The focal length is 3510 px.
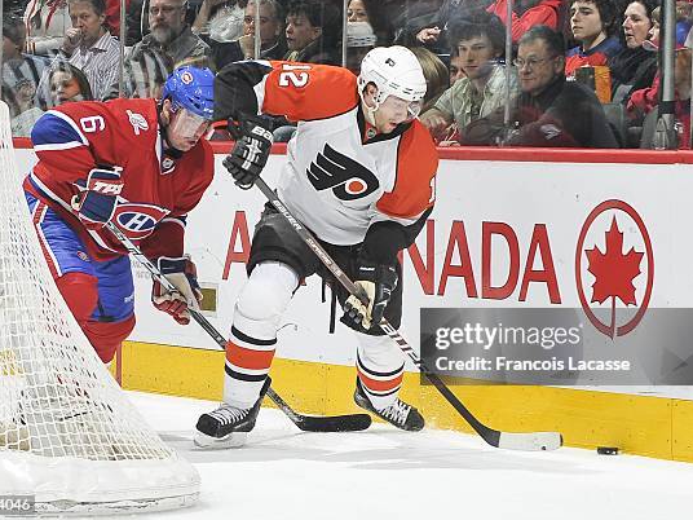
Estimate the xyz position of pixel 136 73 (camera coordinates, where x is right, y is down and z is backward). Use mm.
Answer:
(-807, -717, -13485)

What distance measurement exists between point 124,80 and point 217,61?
2.91 feet

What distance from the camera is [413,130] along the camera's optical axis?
9.95m

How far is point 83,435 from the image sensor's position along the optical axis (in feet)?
26.2

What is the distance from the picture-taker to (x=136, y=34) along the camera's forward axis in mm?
13469

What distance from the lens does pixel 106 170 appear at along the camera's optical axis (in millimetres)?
9977

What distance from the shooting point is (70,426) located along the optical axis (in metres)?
8.02

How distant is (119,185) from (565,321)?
1356 mm

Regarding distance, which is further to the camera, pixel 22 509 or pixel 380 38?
pixel 380 38

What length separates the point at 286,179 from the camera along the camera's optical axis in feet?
34.0

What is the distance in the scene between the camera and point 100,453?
8.01 metres

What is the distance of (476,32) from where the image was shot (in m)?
11.0

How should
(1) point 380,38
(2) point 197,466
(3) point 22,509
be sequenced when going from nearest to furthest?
1. (3) point 22,509
2. (2) point 197,466
3. (1) point 380,38

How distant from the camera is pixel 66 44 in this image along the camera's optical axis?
14.2 meters

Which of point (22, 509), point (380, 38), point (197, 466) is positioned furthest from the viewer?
point (380, 38)

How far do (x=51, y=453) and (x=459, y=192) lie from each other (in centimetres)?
301

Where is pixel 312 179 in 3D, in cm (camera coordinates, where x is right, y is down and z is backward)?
(-10, -23, -1015)

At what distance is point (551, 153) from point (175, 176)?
1.10m

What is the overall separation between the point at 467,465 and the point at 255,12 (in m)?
3.29

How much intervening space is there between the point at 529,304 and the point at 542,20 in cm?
88

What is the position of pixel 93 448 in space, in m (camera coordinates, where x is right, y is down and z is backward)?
(-0.58, 0.43, -7.99)

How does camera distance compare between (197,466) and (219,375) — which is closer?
(197,466)
